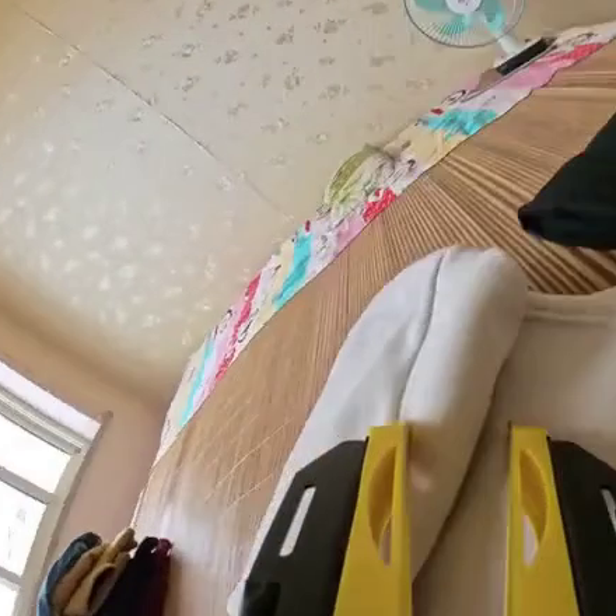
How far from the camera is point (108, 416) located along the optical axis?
2267 millimetres

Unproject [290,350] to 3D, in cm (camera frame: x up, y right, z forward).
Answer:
(-8.7, -3.7, 84.0)

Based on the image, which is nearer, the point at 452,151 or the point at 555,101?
the point at 555,101

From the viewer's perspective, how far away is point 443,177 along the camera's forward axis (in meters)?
0.816

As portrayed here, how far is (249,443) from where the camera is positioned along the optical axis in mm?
711

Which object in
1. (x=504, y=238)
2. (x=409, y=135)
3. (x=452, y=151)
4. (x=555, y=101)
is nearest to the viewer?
(x=504, y=238)

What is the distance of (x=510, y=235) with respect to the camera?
43.4 centimetres

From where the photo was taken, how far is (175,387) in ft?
8.057

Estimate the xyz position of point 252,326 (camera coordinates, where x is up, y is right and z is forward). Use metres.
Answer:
(-0.058, -0.185, 1.367)

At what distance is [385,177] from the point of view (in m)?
1.316

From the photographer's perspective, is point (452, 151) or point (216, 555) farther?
point (452, 151)

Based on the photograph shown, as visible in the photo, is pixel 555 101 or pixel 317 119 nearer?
pixel 555 101

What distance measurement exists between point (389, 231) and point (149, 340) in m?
1.878

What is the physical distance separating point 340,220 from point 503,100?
66.0 cm

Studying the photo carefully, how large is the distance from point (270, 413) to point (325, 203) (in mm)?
1226

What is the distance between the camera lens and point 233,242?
6.663ft

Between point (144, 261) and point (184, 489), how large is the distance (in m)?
1.442

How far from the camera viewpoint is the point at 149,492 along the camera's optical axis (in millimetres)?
1438

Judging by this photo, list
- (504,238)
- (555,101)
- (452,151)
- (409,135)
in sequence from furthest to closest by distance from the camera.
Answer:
(409,135)
(452,151)
(555,101)
(504,238)

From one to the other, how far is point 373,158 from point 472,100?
15.92 inches

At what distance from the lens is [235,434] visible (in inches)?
32.11

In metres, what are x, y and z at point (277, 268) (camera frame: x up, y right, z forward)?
(0.169, -0.130, 1.749)

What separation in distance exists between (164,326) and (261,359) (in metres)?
1.445
